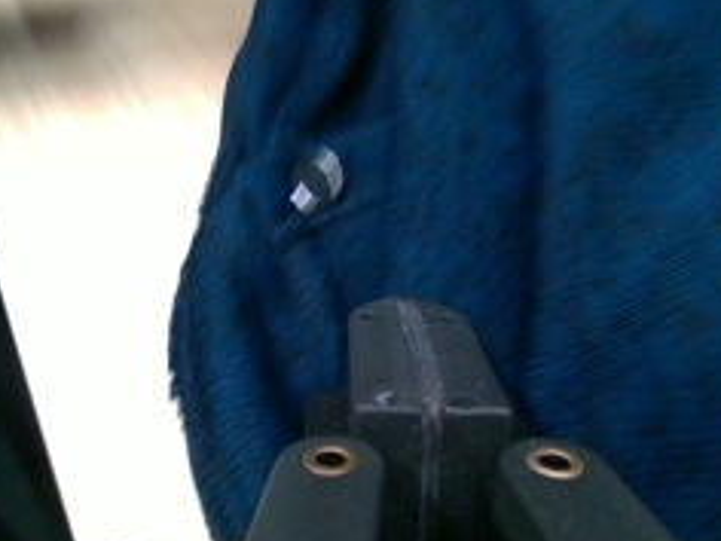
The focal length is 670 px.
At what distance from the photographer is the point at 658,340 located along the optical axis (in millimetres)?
105

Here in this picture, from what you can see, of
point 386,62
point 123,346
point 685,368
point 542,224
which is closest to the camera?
point 685,368

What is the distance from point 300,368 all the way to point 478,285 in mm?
39

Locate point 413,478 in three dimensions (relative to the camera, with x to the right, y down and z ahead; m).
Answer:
(0.006, 0.024, 0.076)

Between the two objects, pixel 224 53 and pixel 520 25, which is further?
pixel 224 53

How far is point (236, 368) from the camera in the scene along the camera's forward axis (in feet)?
0.411

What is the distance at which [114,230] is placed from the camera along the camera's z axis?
0.611 ft

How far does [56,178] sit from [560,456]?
0.183m

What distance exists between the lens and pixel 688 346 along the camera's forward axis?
4.04 inches

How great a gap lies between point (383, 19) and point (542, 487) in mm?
155

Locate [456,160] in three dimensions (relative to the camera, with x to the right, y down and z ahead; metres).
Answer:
(0.022, -0.025, 0.152)

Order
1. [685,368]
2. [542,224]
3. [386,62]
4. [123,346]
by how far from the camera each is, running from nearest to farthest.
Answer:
1. [685,368]
2. [542,224]
3. [123,346]
4. [386,62]

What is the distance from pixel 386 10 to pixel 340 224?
67 millimetres

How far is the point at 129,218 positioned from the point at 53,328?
0.038 m

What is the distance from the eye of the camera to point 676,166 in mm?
137

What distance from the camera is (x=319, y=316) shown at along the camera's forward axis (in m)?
0.142

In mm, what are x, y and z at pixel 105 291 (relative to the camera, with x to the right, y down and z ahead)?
(-68, 6, 174)

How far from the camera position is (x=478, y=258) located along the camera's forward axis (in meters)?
0.131

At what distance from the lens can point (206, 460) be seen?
12.3 centimetres

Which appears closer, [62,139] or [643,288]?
[643,288]

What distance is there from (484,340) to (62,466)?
98 millimetres

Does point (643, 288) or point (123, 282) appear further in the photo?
point (123, 282)

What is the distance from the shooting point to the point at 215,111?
0.685 feet
